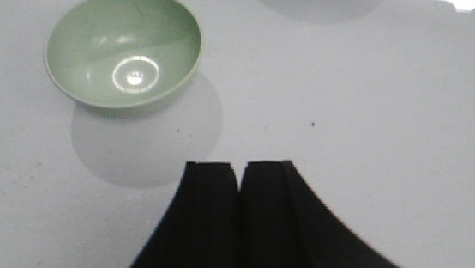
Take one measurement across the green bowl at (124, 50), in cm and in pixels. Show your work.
True size ≈ 13.4 cm
Opposite edges: (45, 48), (201, 48)
Size in pixels = 201 - 45 = 156 px
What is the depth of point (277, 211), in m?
0.092
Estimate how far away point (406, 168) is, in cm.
37.2
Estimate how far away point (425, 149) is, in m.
0.383
